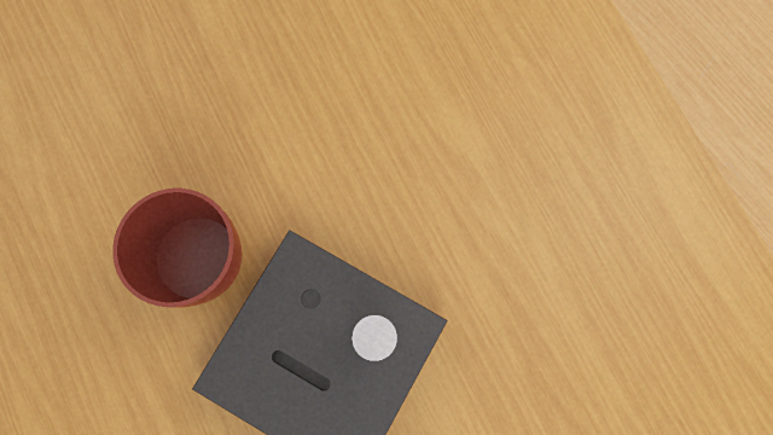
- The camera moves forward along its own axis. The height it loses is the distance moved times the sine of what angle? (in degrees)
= 79
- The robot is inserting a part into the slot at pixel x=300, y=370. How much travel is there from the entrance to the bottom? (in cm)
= 0.8
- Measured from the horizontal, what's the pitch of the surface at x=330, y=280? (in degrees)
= 0
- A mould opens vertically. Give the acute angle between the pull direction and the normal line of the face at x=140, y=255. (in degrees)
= 82
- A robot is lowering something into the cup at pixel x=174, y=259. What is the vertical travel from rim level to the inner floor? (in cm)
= 3.3
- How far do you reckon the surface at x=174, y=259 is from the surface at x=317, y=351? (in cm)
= 7.4
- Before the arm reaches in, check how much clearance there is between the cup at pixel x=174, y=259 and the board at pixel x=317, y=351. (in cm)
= 0.9
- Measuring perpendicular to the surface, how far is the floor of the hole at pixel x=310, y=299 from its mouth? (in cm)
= 0.3
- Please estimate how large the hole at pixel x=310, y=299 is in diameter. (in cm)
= 0.8
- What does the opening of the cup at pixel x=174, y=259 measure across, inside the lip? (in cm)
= 4.2
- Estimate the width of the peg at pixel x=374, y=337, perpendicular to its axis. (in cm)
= 1.6
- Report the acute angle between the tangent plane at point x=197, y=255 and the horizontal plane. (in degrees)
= 0
